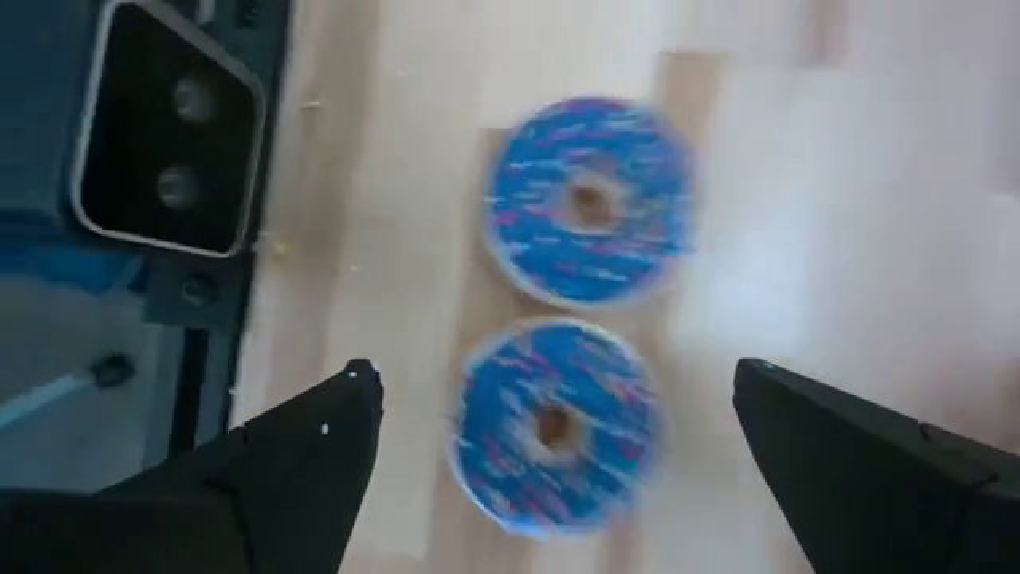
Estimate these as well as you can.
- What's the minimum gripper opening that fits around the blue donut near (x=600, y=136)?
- Around 4.5 centimeters, I'd say.
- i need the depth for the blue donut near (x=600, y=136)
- I'd estimate 11.4 centimeters.
